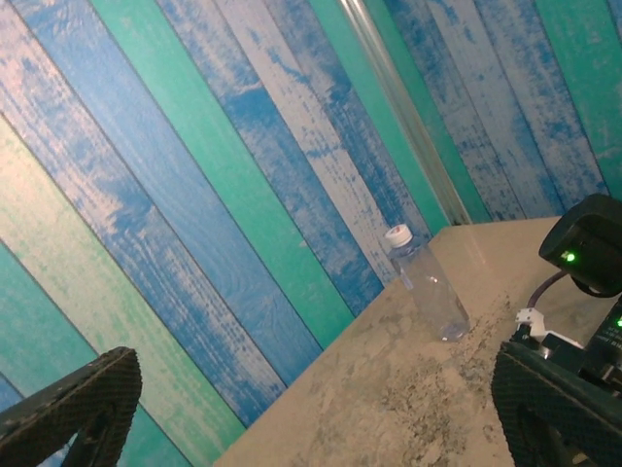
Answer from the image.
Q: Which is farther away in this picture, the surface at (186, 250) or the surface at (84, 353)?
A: The surface at (186, 250)
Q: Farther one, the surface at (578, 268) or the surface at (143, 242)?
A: The surface at (143, 242)
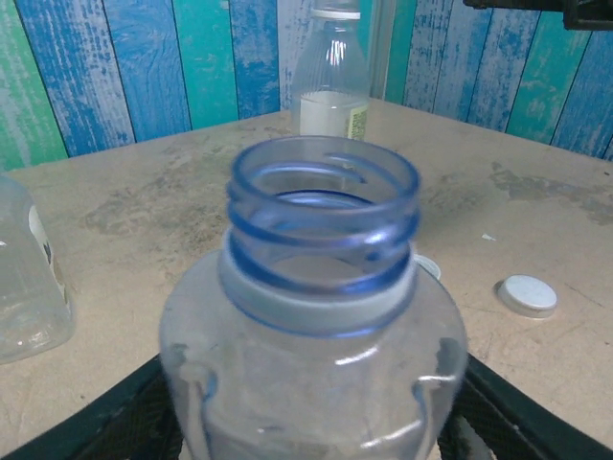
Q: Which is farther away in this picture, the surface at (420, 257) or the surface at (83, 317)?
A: The surface at (420, 257)
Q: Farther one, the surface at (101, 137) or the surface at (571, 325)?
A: The surface at (101, 137)
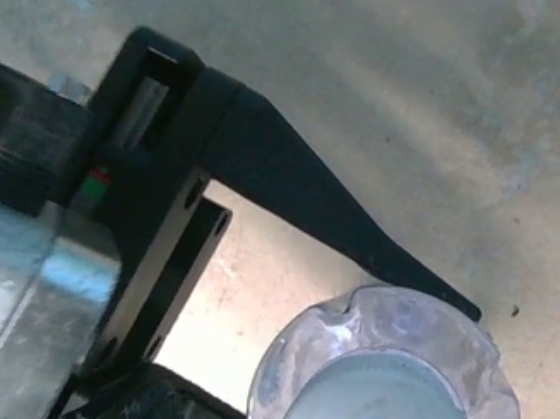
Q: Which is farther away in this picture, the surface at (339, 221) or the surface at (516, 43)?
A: The surface at (516, 43)
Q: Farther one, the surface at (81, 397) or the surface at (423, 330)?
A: The surface at (81, 397)
